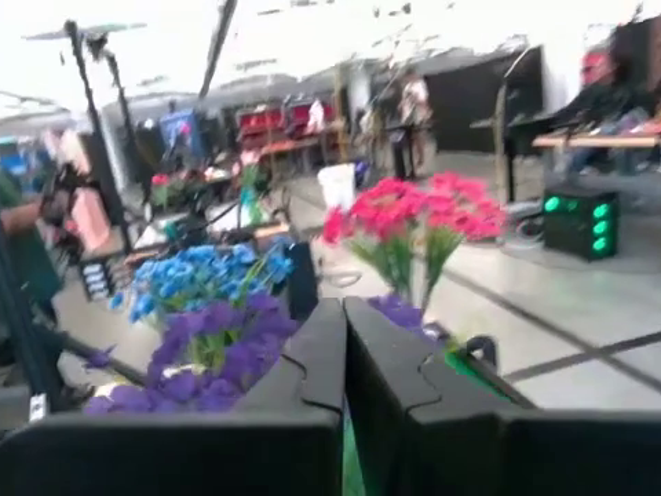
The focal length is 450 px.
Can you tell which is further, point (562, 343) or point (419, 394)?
point (562, 343)

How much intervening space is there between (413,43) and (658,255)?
319.3 centimetres

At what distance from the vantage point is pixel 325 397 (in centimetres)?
6.1

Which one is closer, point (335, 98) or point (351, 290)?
point (351, 290)

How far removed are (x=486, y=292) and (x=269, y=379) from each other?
3.169m

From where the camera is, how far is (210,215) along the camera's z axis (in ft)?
7.988

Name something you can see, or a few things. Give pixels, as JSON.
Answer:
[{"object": "flowers", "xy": [222, 338]}]

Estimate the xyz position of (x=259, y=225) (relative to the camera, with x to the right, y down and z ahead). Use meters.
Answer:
(-0.362, -0.114, 2.224)

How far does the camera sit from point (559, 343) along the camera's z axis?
7.717ft

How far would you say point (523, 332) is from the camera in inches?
98.48

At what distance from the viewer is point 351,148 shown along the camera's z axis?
535.8 centimetres

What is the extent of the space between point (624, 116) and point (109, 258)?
3.576 metres

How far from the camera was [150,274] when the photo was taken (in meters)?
0.637

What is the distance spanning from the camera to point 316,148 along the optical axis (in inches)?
209.22

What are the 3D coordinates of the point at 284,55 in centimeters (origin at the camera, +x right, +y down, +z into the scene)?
(-52.7, -215.3, 495.0)

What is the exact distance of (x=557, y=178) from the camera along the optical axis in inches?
145.11

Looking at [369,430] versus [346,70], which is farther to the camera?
[346,70]

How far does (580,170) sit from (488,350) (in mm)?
3274
